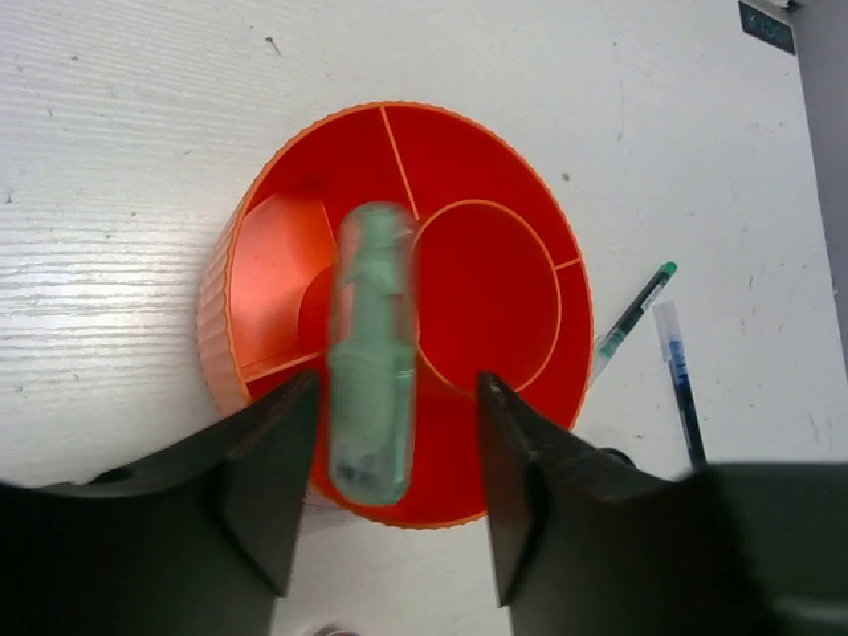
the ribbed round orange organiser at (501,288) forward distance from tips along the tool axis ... 0.049m
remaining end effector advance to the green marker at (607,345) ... 0.133m
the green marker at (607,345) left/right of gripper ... right
